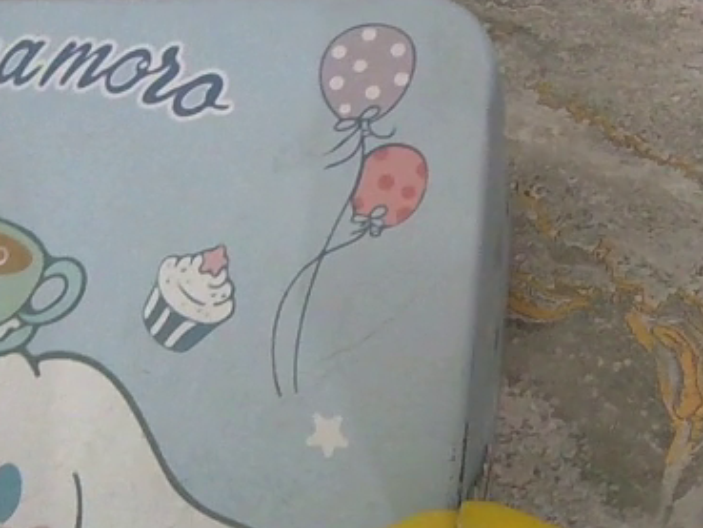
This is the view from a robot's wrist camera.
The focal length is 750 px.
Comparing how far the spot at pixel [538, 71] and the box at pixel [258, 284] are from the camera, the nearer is the box at pixel [258, 284].
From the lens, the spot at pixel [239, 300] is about 113 mm away.
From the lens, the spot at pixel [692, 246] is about 169 mm away.
